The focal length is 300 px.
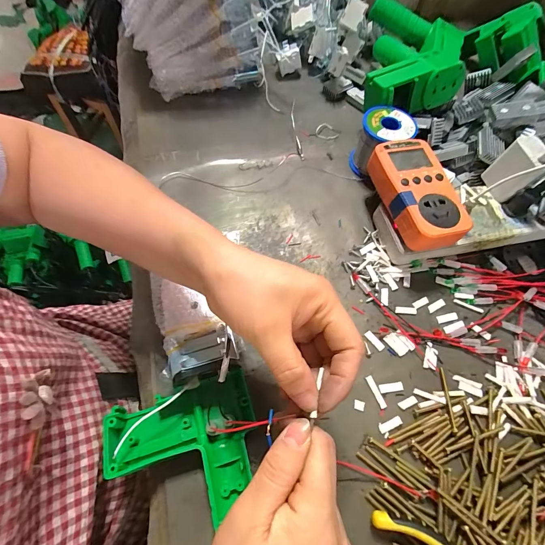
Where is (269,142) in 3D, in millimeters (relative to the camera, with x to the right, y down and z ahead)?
(-4, -184, 423)

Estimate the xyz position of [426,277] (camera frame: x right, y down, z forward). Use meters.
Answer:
(0.176, 0.005, 0.341)

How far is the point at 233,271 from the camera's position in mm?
180

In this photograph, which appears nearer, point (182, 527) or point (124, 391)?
point (182, 527)

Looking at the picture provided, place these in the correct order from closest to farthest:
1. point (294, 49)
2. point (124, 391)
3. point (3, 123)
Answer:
point (3, 123) < point (124, 391) < point (294, 49)

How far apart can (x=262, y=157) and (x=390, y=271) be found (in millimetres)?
221

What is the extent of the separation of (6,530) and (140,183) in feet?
0.726

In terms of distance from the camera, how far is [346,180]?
401mm

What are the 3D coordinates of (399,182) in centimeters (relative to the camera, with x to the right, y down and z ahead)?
(13.3, -9.4, 31.3)

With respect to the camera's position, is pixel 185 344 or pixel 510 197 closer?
pixel 185 344

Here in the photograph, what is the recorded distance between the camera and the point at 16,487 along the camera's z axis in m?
0.168

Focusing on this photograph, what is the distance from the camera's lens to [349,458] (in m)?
0.260

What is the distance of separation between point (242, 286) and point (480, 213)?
1.058 ft

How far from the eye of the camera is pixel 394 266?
341 mm

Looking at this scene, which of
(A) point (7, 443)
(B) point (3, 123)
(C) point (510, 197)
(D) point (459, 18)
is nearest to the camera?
(A) point (7, 443)

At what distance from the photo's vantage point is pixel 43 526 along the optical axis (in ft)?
0.671

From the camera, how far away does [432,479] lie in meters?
0.253

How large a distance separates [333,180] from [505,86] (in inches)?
11.09

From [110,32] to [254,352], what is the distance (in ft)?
2.238

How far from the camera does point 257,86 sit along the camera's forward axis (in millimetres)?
481

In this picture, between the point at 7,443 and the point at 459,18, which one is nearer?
the point at 7,443

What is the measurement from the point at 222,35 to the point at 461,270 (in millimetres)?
424

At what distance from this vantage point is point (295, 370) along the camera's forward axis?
16.8 centimetres
